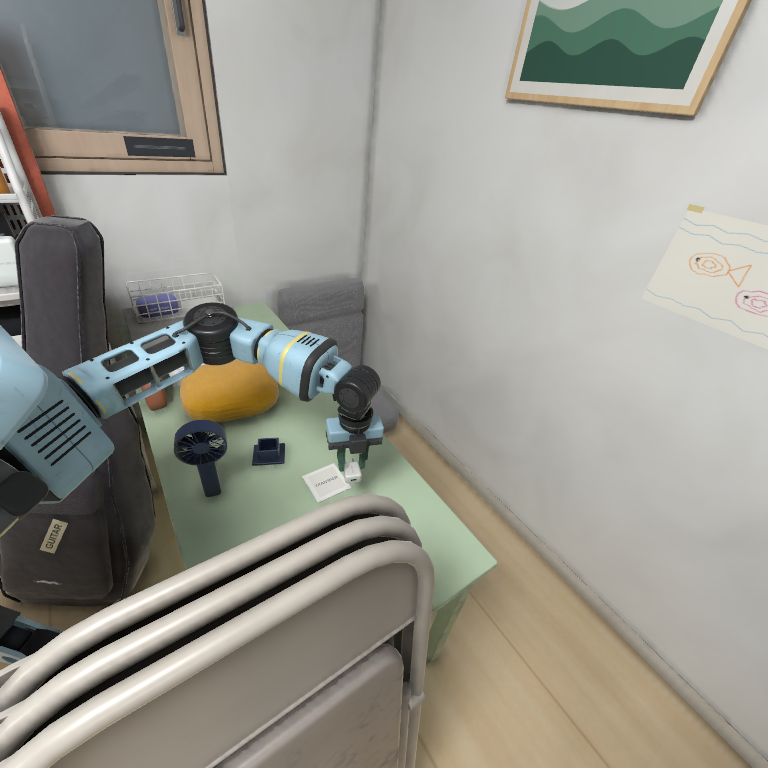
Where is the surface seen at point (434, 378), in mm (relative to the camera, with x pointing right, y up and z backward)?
(226, 25, -1722)

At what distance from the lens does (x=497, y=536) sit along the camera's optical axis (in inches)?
59.39

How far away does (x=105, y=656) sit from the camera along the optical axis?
0.300 m

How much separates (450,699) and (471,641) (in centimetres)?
17.0

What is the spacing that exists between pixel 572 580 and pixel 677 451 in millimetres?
659

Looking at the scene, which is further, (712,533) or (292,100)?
(292,100)

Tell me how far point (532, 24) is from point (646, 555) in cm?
146.4

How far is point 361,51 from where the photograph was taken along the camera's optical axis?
4.742 feet

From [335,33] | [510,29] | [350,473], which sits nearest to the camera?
[350,473]

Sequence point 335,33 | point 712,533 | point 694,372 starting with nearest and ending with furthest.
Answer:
point 694,372 → point 712,533 → point 335,33

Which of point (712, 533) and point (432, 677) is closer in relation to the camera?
point (712, 533)

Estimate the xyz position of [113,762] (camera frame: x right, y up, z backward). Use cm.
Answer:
(-22.1, -30.9, -31.5)

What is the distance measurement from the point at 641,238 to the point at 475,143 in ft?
2.001

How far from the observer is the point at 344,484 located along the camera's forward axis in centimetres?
95.0

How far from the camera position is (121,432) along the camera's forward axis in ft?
3.419

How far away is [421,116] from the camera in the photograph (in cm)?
137.8

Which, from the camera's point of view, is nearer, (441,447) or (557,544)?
(557,544)

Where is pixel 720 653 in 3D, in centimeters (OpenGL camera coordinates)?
(89.1, -71.4, -102.1)

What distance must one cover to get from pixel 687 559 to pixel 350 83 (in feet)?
6.327

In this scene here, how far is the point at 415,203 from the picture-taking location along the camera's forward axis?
1.523 meters

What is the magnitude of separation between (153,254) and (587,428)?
1609 millimetres

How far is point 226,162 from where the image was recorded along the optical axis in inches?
54.92

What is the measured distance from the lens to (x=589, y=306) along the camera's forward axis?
106.3 centimetres
